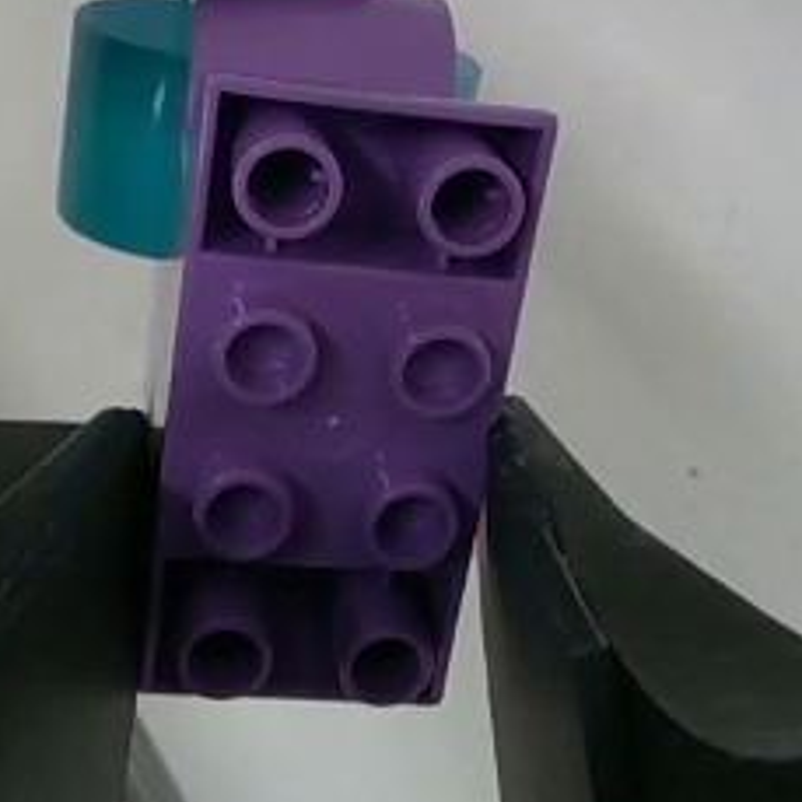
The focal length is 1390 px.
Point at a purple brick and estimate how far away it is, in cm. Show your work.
Position in the image: (365, 222)
Edge pixels: (306, 696), (383, 95)
Size in pixels = √((383 - 306)² + (696 - 95)²) = 606 px
Actual size ≈ 6.0 cm
Depth = focal length · actual size / size in pixels = 1390 · 6.0 / 606 = 13.8 cm
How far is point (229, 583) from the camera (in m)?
0.135
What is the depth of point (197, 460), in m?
0.131
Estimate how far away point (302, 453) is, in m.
0.132
